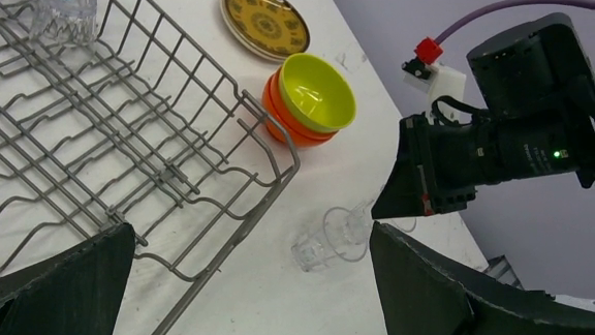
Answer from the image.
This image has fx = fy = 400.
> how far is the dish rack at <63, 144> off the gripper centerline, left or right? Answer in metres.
Looks like 0.190 m left.
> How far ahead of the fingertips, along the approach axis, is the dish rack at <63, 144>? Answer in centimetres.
20.7 cm ahead.
